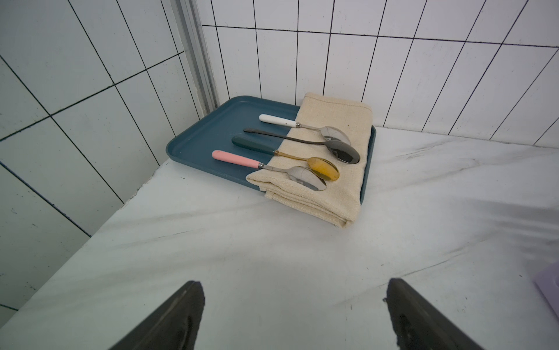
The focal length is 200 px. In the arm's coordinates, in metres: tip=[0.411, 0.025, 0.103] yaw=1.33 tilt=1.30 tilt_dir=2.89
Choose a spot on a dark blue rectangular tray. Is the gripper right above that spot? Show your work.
Dark blue rectangular tray: pixel (206, 136)
Spot straight below the gripper: (284, 333)
Offset right in the image ≈ -0.140 m
Offset up in the image ≈ 0.263 m
Image right, in the arm's axes = (cos(yaw), sin(yaw)) = (cos(1.33), sin(1.33)) = (0.238, 0.971)
Image up, in the arm's axes = (-sin(yaw), cos(yaw)) = (-0.971, 0.238)
Move = offset right × image right + offset up × image up = -0.140 × (0.238, 0.971) + 0.263 × (-0.971, 0.238) = (-0.289, -0.073) m
New position = tip + move = (0.411, 0.025) + (-0.289, -0.073) = (0.122, -0.048) m
Length of the move = √((-0.289)² + (-0.073)²) = 0.298 m
Lined up (within 0.02 m)? 0.298 ≥ 0.02, so no
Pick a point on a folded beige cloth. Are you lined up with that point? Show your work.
Folded beige cloth: pixel (333, 194)
Spot straight below the gripper: (284, 333)
Offset right in the image ≈ 0.059 m
Offset up in the image ≈ 0.126 m
Image right, in the arm's axes = (cos(yaw), sin(yaw)) = (cos(1.33), sin(1.33)) = (0.238, 0.971)
Image up, in the arm's axes = (-sin(yaw), cos(yaw)) = (-0.971, 0.238)
Move = offset right × image right + offset up × image up = 0.059 × (0.238, 0.971) + 0.126 × (-0.971, 0.238) = (-0.108, 0.087) m
New position = tip + move = (0.411, 0.025) + (-0.108, 0.087) = (0.303, 0.112) m
Length of the move = √((-0.108)² + 0.087²) = 0.139 m
Lined up (within 0.02 m)? 0.139 ≥ 0.02, so no
